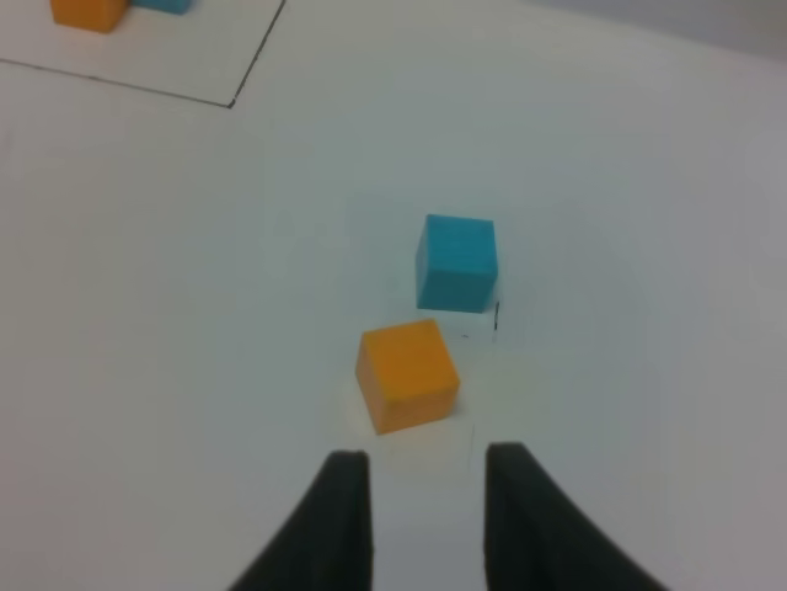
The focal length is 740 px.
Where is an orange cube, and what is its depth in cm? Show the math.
Position in the image: (406, 376)
Endpoints: (394, 326), (420, 424)
Size in pixels = √((420 - 394)² + (424 - 326)²) = 101 px
Physical size ≈ 5.3 cm
Depth = focal length · physical size / size in pixels = 740 · 5.3 / 101 = 38.8 cm
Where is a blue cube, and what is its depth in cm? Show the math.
Position in the image: (455, 261)
Endpoints: (453, 310), (461, 217)
Size in pixels = √((461 - 453)² + (310 - 217)²) = 93 px
Physical size ≈ 5.5 cm
Depth = focal length · physical size / size in pixels = 740 · 5.5 / 93 = 43.8 cm
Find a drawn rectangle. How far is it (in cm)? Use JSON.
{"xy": [231, 104], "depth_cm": 54.0}
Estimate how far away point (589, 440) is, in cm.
40.3
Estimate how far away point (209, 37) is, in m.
0.586
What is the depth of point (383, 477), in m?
0.373
